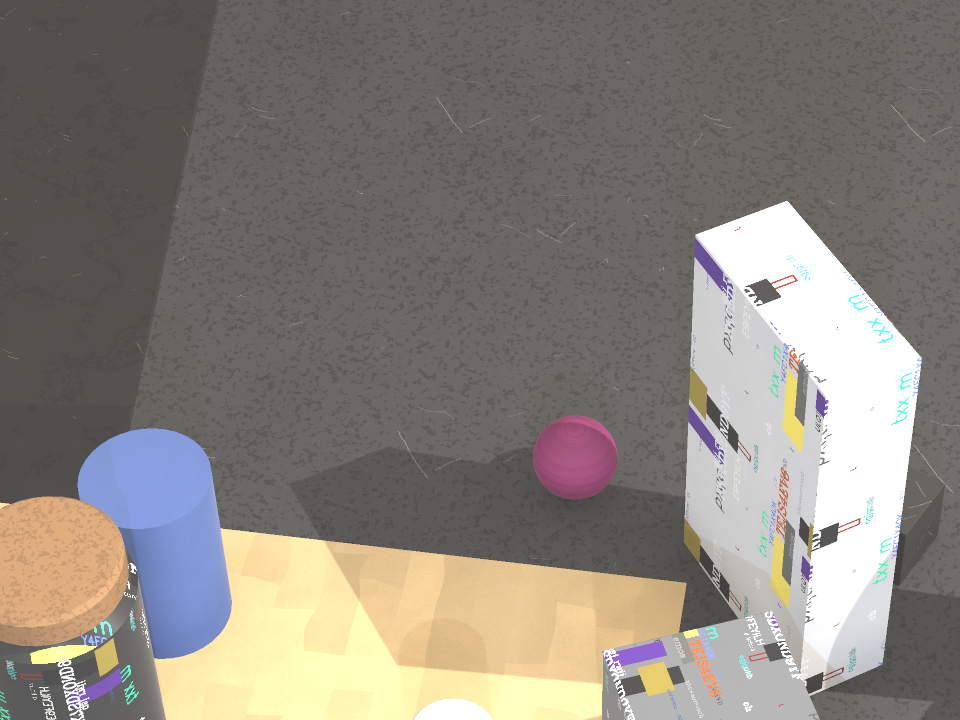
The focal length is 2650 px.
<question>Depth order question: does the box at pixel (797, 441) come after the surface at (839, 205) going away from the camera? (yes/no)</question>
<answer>No</answer>
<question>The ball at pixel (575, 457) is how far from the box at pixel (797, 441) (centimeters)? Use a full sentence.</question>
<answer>The ball at pixel (575, 457) lies at a distance from the box at pixel (797, 441) of about 16.6 cm.</answer>
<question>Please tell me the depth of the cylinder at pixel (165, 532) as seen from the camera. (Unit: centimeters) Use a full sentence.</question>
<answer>The cylinder at pixel (165, 532) lies at roughly 104.7 cm from the camera.</answer>
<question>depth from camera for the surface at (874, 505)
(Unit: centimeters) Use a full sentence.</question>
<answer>The surface at (874, 505) appears at a camera distance of 100.7 cm.</answer>
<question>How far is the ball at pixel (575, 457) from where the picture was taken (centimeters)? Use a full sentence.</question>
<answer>Judging by eye, the ball at pixel (575, 457) is 113.1 cm from the camera.</answer>
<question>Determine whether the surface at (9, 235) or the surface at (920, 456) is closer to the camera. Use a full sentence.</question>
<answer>The surface at (9, 235) and the surface at (920, 456) differ in depth, and the closer of them is the surface at (920, 456).</answer>
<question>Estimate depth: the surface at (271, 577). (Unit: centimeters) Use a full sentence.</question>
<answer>The z-distance from the camera to the surface at (271, 577) is 113.1 cm.</answer>
